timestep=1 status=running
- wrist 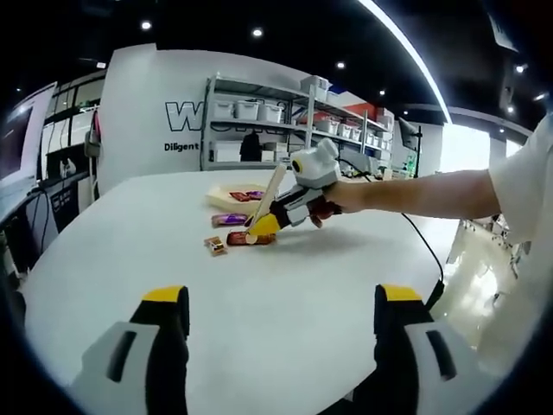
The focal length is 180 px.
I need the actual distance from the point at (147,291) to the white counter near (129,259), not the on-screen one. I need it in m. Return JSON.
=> {"estimate_m": 0.09}
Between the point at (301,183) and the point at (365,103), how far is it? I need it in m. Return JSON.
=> {"estimate_m": 4.72}
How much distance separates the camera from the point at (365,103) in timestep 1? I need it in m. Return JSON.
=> {"estimate_m": 3.67}
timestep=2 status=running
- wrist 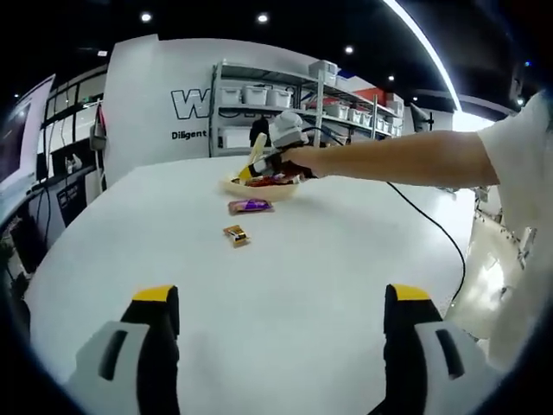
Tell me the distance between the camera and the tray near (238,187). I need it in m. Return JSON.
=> {"estimate_m": 0.43}
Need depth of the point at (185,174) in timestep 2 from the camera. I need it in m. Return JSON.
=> {"estimate_m": 0.64}
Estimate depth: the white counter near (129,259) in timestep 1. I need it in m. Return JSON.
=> {"estimate_m": 0.21}
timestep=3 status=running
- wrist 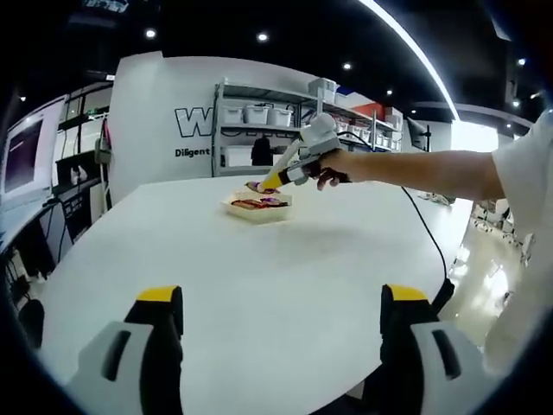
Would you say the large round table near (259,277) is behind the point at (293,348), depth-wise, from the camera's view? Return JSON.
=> {"estimate": true}
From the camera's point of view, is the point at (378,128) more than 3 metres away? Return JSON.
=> {"estimate": true}
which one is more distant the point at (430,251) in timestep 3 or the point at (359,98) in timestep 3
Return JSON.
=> {"estimate": "point at (359,98) in timestep 3"}
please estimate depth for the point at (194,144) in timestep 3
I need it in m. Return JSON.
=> {"estimate_m": 2.36}
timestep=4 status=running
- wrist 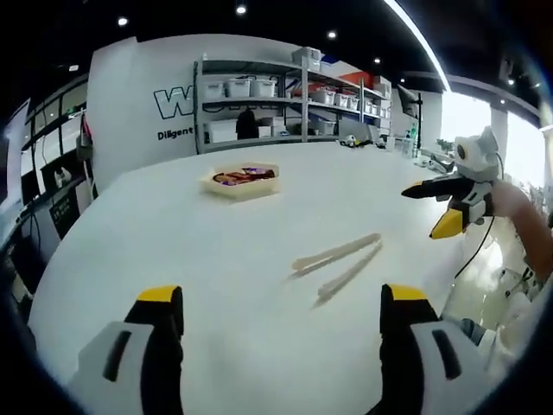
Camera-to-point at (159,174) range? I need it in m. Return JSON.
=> {"estimate_m": 0.66}
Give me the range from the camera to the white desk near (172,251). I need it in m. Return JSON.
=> {"estimate_m": 0.23}
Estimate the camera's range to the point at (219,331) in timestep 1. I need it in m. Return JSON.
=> {"estimate_m": 0.14}
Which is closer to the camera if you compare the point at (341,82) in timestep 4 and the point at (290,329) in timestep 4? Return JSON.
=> {"estimate": "point at (290,329) in timestep 4"}
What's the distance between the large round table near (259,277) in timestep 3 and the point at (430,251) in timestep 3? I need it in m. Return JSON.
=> {"estimate_m": 0.40}
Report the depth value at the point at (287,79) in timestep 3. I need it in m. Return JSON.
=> {"estimate_m": 2.65}
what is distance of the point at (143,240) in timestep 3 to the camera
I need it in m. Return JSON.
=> {"estimate_m": 0.32}
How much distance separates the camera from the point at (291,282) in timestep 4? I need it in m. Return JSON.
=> {"estimate_m": 0.19}
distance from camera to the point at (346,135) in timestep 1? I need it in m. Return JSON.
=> {"estimate_m": 3.02}
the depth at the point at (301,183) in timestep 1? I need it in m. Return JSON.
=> {"estimate_m": 0.32}
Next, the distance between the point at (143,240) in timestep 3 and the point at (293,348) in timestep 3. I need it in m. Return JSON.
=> {"estimate_m": 0.37}
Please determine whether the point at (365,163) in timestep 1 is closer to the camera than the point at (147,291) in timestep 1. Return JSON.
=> {"estimate": false}
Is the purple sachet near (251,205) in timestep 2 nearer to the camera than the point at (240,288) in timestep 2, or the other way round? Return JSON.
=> {"estimate": "point at (240,288) in timestep 2"}
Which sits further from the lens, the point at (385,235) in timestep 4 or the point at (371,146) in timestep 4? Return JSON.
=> {"estimate": "point at (371,146) in timestep 4"}
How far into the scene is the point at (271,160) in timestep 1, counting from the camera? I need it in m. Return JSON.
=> {"estimate_m": 2.50}
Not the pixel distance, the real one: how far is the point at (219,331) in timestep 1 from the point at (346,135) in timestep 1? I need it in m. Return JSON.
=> {"estimate_m": 3.47}
